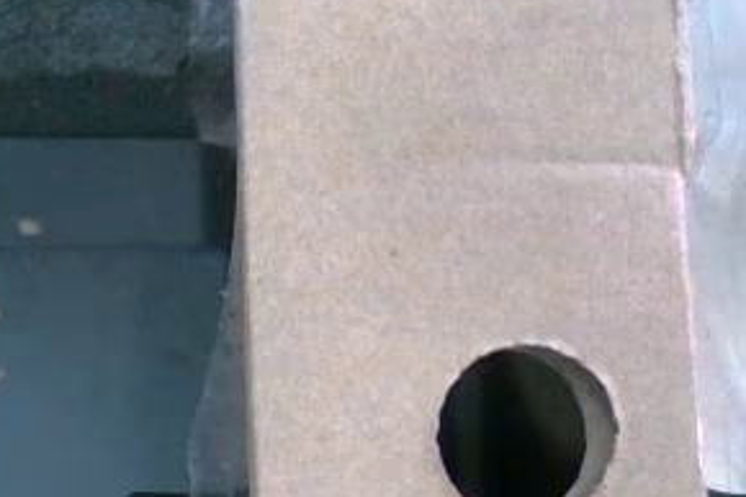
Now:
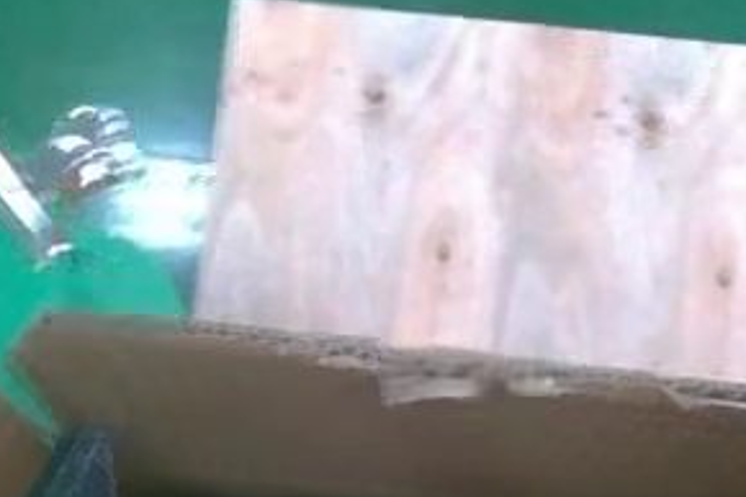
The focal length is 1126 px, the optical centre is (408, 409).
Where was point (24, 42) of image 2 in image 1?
out of view
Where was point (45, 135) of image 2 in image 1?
out of view
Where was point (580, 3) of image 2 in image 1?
out of view
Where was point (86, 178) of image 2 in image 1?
out of view
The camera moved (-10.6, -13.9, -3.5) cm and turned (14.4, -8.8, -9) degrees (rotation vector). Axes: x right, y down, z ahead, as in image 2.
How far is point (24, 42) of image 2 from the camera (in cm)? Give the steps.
Match in image 1: out of view, so can't triangulate
Depth by eye ≈ 49.5 cm
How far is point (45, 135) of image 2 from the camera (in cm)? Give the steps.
Match in image 1: out of view, so can't triangulate
Depth by eye ≈ 48.8 cm
